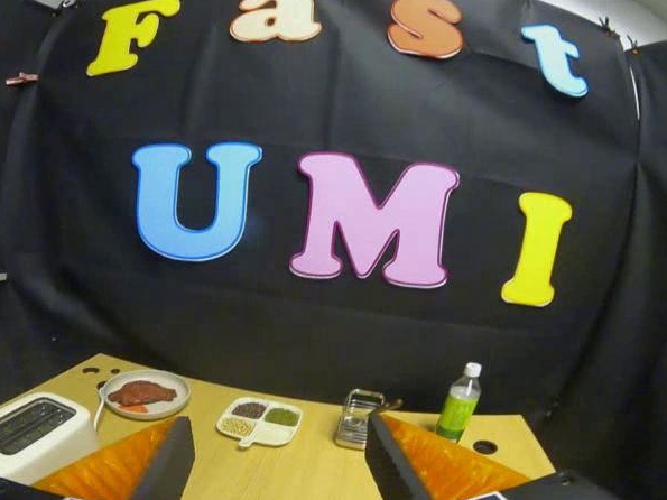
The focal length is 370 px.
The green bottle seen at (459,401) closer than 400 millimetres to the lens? No.
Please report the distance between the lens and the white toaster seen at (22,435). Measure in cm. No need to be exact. Approximately 27 centimetres.
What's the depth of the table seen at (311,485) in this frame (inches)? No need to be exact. Approximately 19 inches.
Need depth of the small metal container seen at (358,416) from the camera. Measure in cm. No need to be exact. Approximately 63 centimetres.
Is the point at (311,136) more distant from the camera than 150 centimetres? No.
